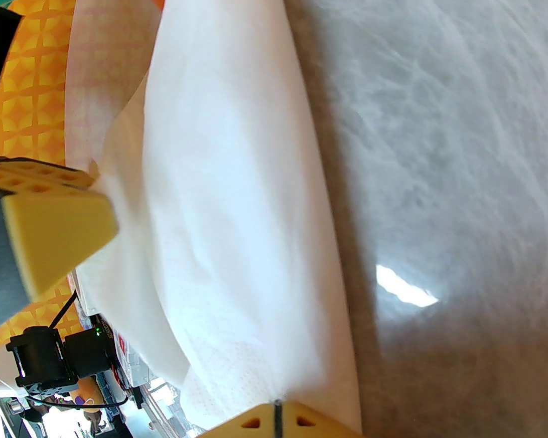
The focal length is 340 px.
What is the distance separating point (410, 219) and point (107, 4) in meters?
0.282

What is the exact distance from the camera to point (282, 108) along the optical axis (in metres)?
0.065

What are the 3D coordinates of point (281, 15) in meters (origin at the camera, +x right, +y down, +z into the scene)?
(0.002, -0.045, 0.063)

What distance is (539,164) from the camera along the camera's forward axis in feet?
0.127

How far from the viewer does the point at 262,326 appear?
0.272 ft

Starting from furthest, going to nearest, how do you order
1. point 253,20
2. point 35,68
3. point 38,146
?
point 38,146, point 35,68, point 253,20

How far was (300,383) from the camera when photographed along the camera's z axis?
0.253ft

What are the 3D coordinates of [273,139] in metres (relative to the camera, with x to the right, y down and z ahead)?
(0.000, -0.016, 0.067)

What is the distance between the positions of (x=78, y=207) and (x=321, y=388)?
9.0cm

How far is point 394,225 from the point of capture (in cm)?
6.2

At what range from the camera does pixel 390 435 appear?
69 millimetres

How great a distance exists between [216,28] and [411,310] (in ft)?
0.246

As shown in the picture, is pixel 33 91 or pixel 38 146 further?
pixel 38 146

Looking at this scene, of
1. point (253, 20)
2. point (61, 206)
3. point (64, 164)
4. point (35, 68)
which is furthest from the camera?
point (64, 164)

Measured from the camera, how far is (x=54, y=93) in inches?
19.15

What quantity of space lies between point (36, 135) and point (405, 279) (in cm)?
65.9

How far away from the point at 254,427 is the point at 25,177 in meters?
0.113

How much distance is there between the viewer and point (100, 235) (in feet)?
0.334

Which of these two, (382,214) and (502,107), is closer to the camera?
(502,107)

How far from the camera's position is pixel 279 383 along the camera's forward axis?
8.3cm

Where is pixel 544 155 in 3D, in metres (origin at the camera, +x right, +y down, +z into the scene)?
(0.041, -0.011, 0.038)

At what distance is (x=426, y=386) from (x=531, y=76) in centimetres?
6.4
